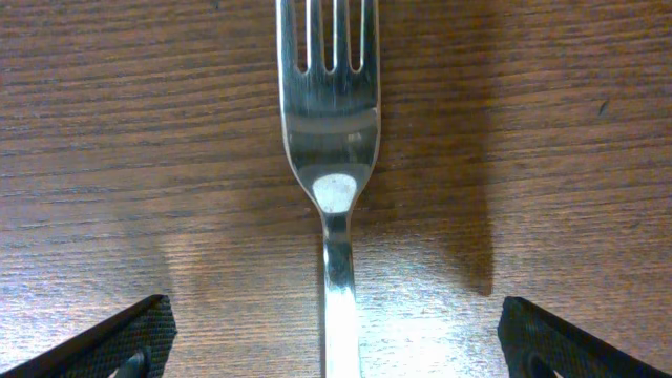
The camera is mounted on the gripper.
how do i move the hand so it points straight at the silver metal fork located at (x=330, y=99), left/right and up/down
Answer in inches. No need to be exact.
left: 0 inches and up: 2 inches
